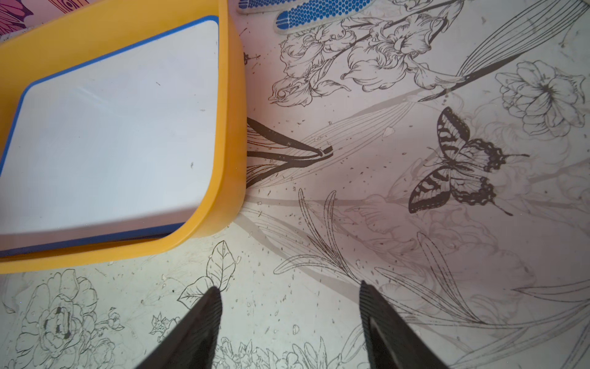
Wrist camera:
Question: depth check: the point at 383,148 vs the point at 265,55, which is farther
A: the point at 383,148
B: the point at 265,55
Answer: B

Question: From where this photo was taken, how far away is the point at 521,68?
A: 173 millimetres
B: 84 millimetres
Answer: A

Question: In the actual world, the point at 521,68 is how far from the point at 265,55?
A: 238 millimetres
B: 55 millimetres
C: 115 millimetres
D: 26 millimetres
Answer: A

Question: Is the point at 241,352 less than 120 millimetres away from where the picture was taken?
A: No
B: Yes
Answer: A

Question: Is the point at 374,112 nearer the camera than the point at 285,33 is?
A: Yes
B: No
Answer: A

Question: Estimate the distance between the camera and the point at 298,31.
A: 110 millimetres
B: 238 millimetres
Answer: B

